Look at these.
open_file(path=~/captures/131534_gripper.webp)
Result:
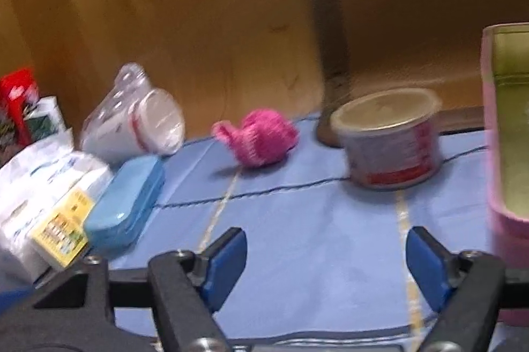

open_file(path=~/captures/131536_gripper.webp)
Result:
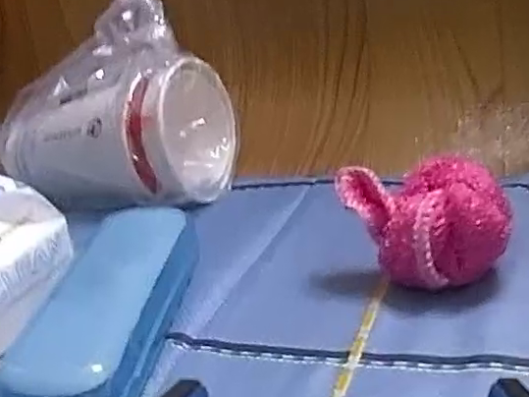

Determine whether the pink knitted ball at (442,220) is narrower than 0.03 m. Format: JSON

{"result": false}

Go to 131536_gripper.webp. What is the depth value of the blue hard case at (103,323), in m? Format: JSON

{"result_m": 0.264}

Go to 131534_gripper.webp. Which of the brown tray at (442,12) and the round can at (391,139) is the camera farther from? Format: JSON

{"result": "brown tray"}

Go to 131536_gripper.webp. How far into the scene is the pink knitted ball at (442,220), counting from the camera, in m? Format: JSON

{"result_m": 0.303}

